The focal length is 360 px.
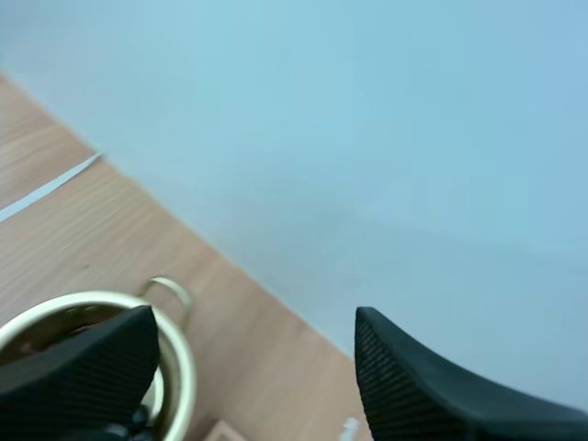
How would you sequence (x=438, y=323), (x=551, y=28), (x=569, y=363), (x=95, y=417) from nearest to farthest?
(x=95, y=417), (x=551, y=28), (x=569, y=363), (x=438, y=323)

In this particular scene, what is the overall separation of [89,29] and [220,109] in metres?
0.146

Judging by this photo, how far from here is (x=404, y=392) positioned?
74 mm

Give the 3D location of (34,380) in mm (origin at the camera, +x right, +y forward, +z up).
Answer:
(-47, 63, -28)

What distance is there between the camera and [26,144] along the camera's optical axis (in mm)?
450

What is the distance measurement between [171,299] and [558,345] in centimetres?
37.1

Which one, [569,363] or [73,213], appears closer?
[569,363]

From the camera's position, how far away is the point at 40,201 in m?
0.419

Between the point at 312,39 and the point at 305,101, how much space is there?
0.134 ft

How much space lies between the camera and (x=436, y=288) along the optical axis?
11.36 inches

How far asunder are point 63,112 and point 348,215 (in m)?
0.395

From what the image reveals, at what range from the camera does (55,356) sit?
0.076m

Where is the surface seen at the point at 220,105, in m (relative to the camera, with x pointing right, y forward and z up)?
(-0.061, 0.285, 0.096)

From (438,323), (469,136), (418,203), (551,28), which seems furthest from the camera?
(438,323)

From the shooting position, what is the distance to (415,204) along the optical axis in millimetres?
247

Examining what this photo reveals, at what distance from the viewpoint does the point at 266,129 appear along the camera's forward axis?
0.275m

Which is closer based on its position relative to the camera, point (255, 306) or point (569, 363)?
point (569, 363)

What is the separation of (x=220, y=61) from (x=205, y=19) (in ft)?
0.090

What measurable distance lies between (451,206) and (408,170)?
1.46 inches

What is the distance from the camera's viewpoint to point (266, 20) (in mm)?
217

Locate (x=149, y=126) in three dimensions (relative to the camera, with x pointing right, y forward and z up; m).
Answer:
(-0.148, 0.357, 0.099)

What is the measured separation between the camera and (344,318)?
39.5 centimetres

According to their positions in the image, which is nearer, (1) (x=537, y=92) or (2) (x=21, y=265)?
(1) (x=537, y=92)
